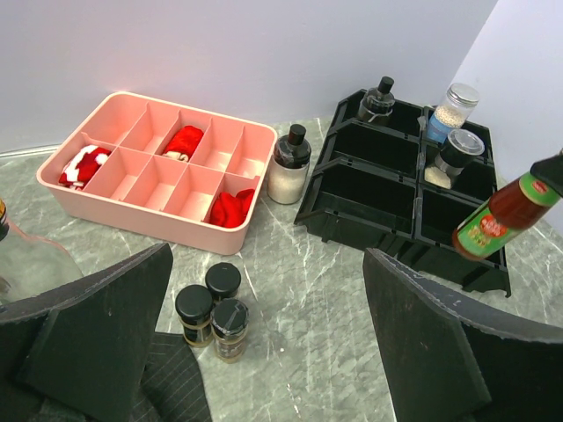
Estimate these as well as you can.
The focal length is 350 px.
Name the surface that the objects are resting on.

A grey marble-patterned tabletop

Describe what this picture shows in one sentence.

Two gripper fingers reach over a table holding a pink divided box with red fabric items, a black divided tray with bottles and jars, and a few small dark-capped jars, while a red sauce bottle is held at the right.

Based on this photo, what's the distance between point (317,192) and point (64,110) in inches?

18.1 inches

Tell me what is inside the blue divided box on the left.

The box is pink, not blue; it holds red fabric items.

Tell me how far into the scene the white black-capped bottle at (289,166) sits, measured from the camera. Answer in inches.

21.3 inches

